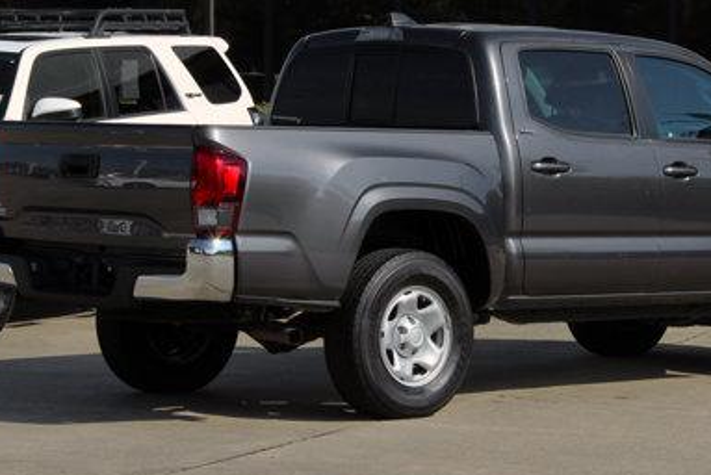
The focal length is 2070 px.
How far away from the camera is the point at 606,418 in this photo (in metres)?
9.99

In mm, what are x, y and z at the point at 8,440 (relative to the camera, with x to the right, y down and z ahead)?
(-1536, 899, 9208)

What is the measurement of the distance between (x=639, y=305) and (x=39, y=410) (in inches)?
123

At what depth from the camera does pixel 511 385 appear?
11.3 m

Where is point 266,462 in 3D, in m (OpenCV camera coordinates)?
(-0.37, 0.94, 8.63)

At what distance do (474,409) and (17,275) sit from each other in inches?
91.9

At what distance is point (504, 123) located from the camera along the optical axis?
33.5 feet

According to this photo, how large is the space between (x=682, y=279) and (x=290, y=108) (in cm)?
229

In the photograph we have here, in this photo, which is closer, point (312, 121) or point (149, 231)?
point (149, 231)

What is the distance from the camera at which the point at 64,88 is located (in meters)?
14.0

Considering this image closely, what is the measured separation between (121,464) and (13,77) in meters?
5.52

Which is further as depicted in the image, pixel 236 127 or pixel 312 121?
pixel 312 121

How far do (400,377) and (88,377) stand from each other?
247 cm

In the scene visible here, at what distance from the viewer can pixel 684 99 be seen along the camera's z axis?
1118cm

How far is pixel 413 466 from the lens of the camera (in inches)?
336

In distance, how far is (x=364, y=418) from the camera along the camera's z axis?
986 cm

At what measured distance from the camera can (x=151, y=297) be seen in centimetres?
930

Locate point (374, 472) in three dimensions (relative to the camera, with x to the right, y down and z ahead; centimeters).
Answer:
(8, 95, 840)

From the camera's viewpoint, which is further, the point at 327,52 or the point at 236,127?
the point at 327,52

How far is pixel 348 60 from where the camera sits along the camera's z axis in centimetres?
1094

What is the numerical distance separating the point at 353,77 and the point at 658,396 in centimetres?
232
